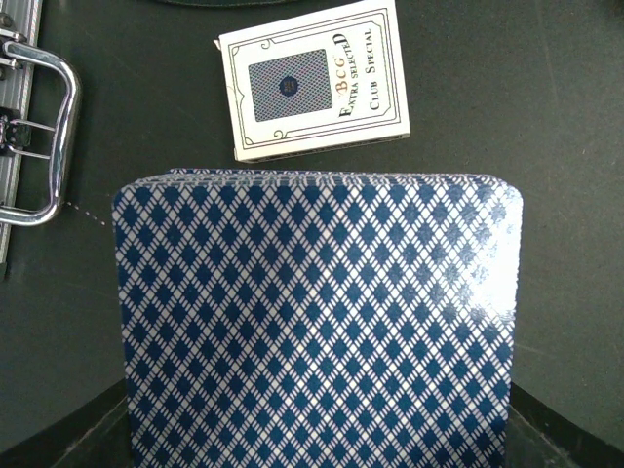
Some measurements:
[request] From where this photo was taken, how far away is the white card box at (312,78) (metres)?
[reply] about 0.187 m
[request] What's the distance between pixel (504,400) and pixel (465,53) (metres)?
[reply] about 0.177 m
[request] How far back from the lens is pixel (479,380) (metres)?
[reply] about 0.065 m
[request] Need the closer of pixel (59,85) and pixel (604,230) to the camera.
[reply] pixel (604,230)
[request] Is pixel (465,53) more in the foreground than pixel (25,234)?
[reply] yes
[request] In this picture, how far from the camera is pixel (500,147) (metres)?
[reply] about 0.190 m
[request] Give me the depth of pixel (504,400). Give it in metres.
[reply] about 0.066 m
